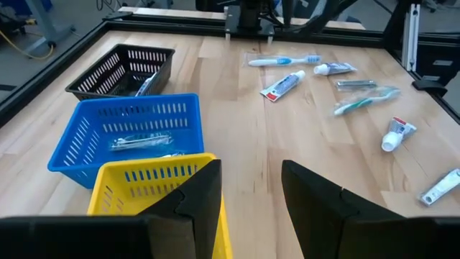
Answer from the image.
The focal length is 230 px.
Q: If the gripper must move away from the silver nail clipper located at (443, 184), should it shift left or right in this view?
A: Left
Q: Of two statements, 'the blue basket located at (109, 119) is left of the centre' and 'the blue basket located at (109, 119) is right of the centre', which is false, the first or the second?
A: The second
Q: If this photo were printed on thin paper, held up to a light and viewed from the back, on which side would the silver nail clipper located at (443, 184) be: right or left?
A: Left
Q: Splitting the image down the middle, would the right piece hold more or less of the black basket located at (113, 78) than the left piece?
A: Less
